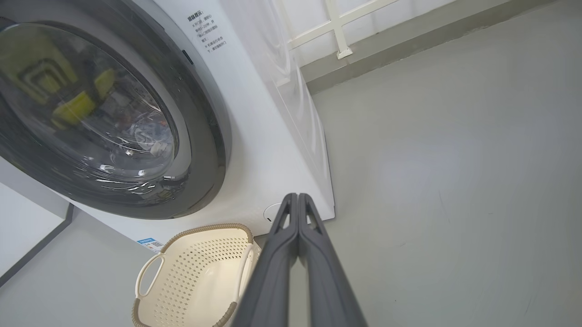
**Question:** Which is closer to where the photo was taken from, the point at <107, 309> or the point at <511, 280>?
**Answer:** point at <511, 280>

**Question:** What's the range from the camera to the white railing at <336, 32>? In mm, please. Roughly is fine.
**Answer:** 997

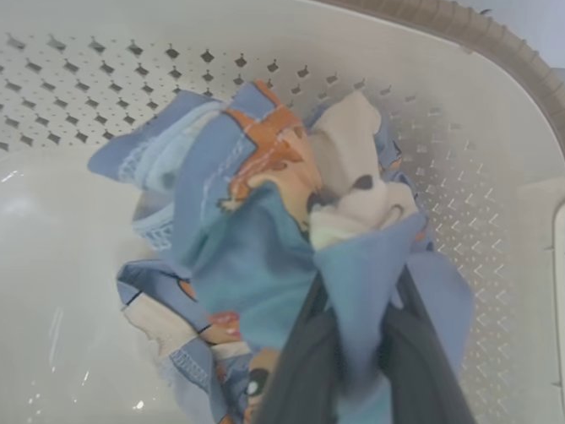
**Question:** Which is closer to where the photo was taken from, the point at <236, 46> or the point at <59, 373>?
**Answer:** point at <236, 46>

**Question:** What's the range from the camera to the point at <6, 264>? In mm, please. Roughly is fine.
**Answer:** 248

